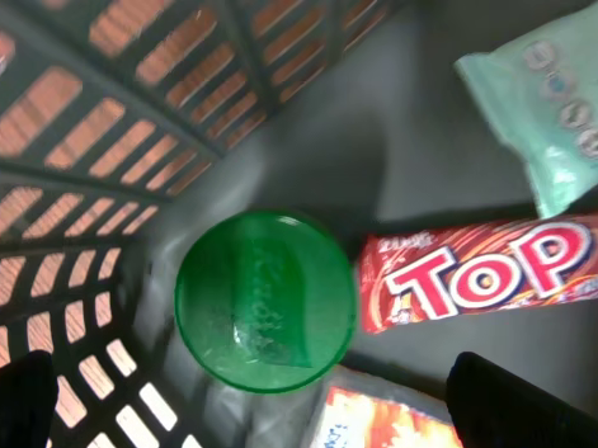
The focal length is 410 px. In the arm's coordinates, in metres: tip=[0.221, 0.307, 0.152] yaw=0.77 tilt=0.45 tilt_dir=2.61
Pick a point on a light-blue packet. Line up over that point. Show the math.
Light-blue packet: at (559, 84)
Spot straight below the gripper: (262, 323)
Error right in the image: about 0.129 m
Error up in the image: about 0.100 m
Image right, in the arm's axes = (cos(yaw), sin(yaw)) = (cos(0.77), sin(0.77)) = (0.718, 0.696)
Image up, in the arm's axes = (-sin(yaw), cos(yaw)) = (-0.696, 0.718)
Move = error right * image right + error up * image up = 0.129 * (0.718, 0.696) + 0.100 * (-0.696, 0.718) = (0.023, 0.162) m
New position = tip + move = (0.221, 0.307) + (0.023, 0.162) = (0.244, 0.469) m
Length of the move = sqrt(0.023^2 + 0.162^2) = 0.164 m
Already lined up (within 0.02 m)? 0.164 >= 0.02, so no
